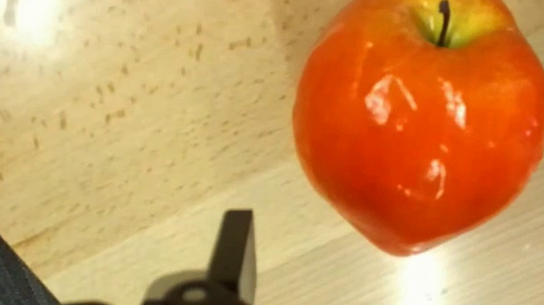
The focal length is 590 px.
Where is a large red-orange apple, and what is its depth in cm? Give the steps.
Position in the image: (423, 108)
Edge pixels: (308, 179), (528, 43)
Apparent size = √((528 - 308)² + (179 - 43)²) = 259 px
Actual size ≈ 7.6 cm
Depth = focal length × actual size / apparent size = 590 × 7.6 / 259 = 17.3 cm
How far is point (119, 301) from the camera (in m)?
0.276
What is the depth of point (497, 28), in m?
0.171
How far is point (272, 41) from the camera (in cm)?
22.4
